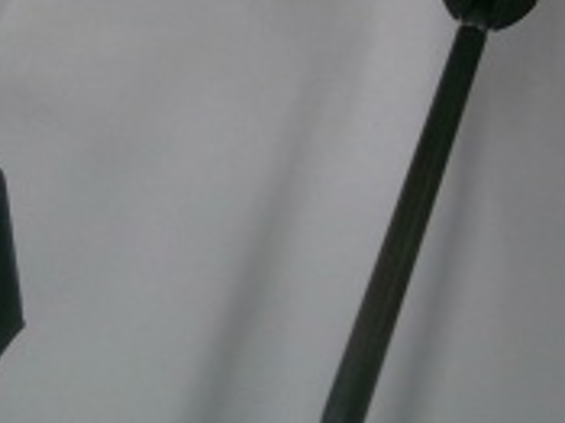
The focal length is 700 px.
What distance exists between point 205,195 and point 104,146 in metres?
0.04

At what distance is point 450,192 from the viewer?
21.3cm

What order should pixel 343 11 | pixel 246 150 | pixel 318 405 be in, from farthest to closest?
pixel 343 11, pixel 246 150, pixel 318 405

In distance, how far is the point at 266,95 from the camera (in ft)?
0.75

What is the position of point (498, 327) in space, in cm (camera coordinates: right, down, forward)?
(5.9, 3.1, 19.4)

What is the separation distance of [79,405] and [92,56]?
0.11 meters

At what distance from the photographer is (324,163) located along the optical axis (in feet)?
0.71

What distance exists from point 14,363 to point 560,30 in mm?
207

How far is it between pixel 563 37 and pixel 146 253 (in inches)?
6.40

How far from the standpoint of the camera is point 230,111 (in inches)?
8.84

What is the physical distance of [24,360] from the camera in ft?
0.61

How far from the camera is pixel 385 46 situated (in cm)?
23.9

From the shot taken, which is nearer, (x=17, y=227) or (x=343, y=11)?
(x=17, y=227)

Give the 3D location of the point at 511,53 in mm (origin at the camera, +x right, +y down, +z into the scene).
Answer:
(80, -55, 240)

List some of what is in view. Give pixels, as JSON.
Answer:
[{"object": "thin dark pen", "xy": [401, 230]}]

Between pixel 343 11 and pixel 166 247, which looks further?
pixel 343 11

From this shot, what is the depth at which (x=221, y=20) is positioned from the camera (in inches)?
9.52

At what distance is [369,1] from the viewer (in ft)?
0.82
